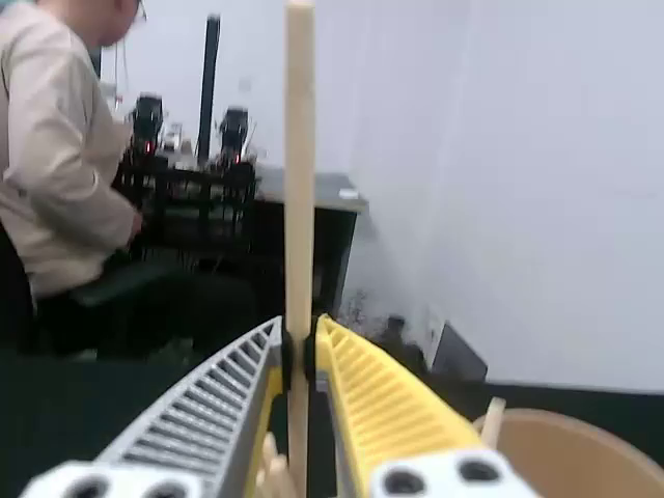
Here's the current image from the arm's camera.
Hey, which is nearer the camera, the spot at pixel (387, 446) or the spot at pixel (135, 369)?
The spot at pixel (387, 446).
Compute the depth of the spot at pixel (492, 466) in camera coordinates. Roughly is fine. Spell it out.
Seven centimetres.
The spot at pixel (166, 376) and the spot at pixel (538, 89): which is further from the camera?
The spot at pixel (538, 89).
